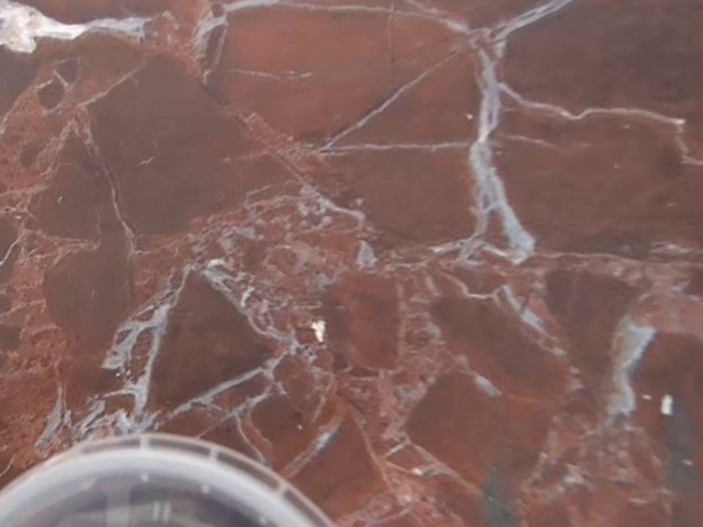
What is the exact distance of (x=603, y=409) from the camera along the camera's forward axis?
0.756 ft

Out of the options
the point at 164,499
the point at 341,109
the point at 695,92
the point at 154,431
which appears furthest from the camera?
the point at 695,92

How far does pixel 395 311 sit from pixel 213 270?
6.1 centimetres

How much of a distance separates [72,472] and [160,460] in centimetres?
1.2

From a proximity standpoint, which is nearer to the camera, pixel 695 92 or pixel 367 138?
pixel 367 138

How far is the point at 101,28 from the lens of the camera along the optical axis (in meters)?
0.244

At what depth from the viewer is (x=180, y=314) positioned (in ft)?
0.704

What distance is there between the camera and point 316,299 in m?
0.225

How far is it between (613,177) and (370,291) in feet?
0.293

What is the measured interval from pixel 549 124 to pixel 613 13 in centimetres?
5.0

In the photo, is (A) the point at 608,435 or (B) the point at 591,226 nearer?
(A) the point at 608,435

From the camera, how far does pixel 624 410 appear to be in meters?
0.232

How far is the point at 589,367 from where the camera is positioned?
0.234 meters

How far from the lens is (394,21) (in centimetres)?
26.4

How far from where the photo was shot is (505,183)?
0.820 feet

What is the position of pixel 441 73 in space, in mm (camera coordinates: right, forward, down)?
(28, 260, -65)

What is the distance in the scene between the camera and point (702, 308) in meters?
0.246

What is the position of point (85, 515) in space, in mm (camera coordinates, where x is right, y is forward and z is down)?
(-36, 80, 32)

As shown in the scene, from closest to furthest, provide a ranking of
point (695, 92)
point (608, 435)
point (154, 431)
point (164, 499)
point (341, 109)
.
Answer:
point (164, 499), point (154, 431), point (608, 435), point (341, 109), point (695, 92)

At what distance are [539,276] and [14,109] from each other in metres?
0.197

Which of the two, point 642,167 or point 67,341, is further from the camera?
point 642,167

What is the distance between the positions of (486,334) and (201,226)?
0.099 meters

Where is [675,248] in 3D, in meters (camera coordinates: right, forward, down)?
(0.096, 0.251, -0.004)
